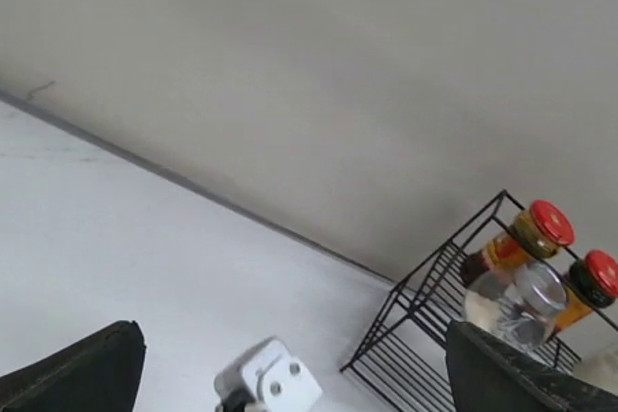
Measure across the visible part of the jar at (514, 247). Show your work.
Actual size ≈ 14.2 cm
Edges: (464, 281), (564, 215)
Apparent size = √((564 − 464)² + (281 − 215)²) = 120 px
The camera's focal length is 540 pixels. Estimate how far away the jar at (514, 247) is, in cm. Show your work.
Depth = focal length × actual size / apparent size = 540 × 14.2 / 120 = 63.9 cm
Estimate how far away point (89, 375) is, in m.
0.113
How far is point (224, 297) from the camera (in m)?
0.663
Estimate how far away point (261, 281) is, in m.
0.712
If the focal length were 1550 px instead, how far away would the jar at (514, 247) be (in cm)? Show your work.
Depth = focal length × actual size / apparent size = 1550 × 14.2 / 120 = 183.4 cm
